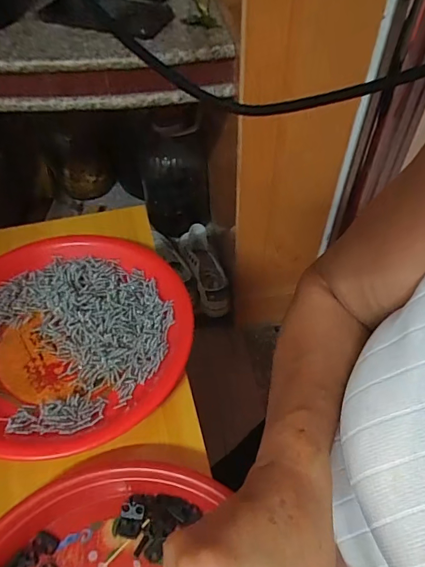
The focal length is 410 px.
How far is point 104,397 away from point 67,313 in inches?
3.75

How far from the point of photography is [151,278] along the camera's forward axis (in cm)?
41.4

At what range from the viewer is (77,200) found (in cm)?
120.3

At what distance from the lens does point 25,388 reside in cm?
35.4

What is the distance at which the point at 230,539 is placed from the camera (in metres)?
0.160

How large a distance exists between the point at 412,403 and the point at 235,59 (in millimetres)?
521

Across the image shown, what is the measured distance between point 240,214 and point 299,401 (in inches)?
20.63

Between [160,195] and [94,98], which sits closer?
[94,98]

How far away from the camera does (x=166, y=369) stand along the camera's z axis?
0.350 metres

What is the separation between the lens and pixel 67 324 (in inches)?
15.26

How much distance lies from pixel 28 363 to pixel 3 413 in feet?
0.161

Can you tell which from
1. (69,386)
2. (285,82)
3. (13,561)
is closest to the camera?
(13,561)

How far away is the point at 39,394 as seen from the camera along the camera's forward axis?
34.9 cm

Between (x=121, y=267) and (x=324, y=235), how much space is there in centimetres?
52.0

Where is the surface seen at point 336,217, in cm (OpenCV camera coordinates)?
(22.3, -11.4, 76.2)

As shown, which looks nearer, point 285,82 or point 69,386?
point 69,386

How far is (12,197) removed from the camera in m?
1.096

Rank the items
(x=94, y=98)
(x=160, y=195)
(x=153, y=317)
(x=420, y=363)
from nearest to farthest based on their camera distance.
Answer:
(x=420, y=363), (x=153, y=317), (x=94, y=98), (x=160, y=195)

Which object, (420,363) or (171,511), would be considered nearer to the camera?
(420,363)

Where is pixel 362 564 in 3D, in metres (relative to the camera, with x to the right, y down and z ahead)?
(0.096, 0.181, 0.241)

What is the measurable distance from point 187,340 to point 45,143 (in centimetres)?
92.4

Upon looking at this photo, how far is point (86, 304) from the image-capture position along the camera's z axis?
15.73 inches

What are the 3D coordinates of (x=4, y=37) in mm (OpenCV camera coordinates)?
(-260, -302, 573)
